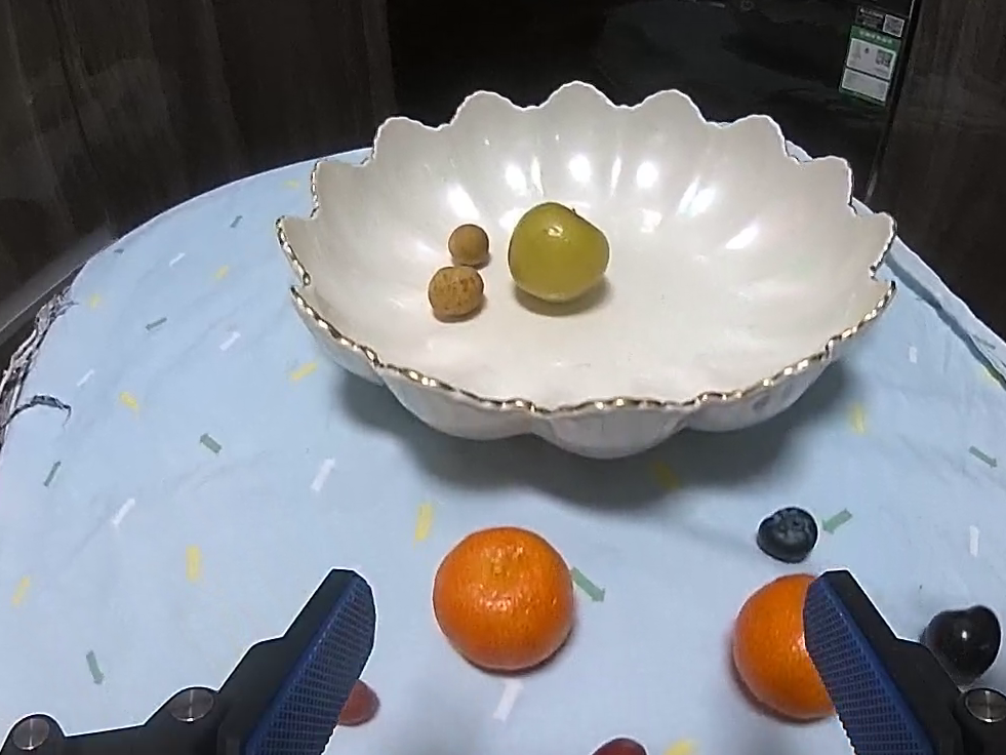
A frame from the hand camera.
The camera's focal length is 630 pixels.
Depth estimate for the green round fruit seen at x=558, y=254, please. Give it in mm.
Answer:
281mm
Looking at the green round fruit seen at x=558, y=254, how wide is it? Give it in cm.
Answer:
4.6cm
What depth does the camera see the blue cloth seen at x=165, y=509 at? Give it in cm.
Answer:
22.0cm
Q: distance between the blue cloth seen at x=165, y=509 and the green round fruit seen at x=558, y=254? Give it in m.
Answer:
0.208m
